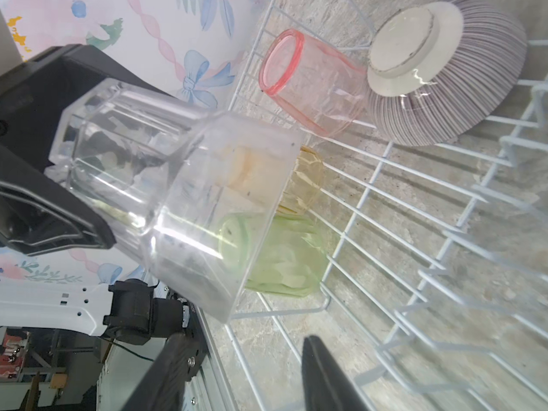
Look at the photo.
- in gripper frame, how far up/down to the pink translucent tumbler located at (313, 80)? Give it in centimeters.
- It's 5 centimeters up.
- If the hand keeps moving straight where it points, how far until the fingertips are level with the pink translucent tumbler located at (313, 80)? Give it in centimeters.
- Approx. 23 centimeters.
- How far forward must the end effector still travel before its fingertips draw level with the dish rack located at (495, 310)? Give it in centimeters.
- Around 7 centimeters forward.
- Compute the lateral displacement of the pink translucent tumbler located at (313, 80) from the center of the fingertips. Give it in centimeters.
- Looks like 7 centimeters right.
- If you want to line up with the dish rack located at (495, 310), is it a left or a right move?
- Right, as far as I can tell.
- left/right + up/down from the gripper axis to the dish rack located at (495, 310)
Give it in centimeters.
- Move 17 centimeters right and 7 centimeters down.
